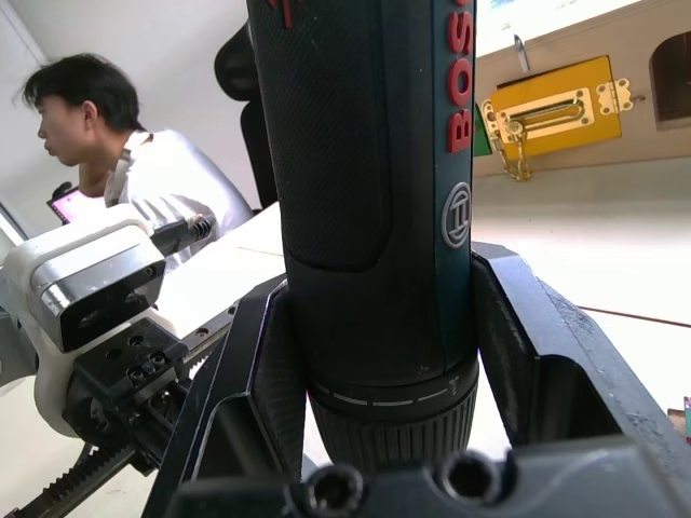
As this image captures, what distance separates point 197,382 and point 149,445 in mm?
137

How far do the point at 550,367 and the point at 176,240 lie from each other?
18.4cm

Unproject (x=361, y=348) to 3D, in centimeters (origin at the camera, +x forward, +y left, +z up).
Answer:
(7.6, -0.3, -1.6)

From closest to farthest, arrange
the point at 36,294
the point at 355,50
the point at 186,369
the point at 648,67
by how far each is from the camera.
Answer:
the point at 355,50
the point at 36,294
the point at 186,369
the point at 648,67

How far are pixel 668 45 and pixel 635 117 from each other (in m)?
0.055

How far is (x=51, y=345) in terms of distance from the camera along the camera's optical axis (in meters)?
0.174

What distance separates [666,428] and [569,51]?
0.375 m

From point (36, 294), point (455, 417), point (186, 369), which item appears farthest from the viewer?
point (186, 369)

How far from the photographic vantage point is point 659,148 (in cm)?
35.0

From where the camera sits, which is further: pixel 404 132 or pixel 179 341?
pixel 179 341

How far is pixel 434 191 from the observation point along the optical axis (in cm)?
6.6

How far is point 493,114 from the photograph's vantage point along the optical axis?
0.417 meters

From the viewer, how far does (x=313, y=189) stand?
0.067 m

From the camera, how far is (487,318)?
76 mm

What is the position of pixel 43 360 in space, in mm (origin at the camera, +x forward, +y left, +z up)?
(181, 131, -45)

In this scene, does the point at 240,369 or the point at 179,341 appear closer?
the point at 240,369

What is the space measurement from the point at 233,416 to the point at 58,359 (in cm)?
16.0

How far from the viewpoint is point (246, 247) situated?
624 millimetres

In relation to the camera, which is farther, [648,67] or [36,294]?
[648,67]

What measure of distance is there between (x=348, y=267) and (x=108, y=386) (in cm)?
15.2

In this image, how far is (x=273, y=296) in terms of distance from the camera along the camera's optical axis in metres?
0.082

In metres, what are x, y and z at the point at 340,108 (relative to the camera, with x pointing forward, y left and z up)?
(0.061, 0.001, 0.022)

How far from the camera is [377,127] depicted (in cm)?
6.1
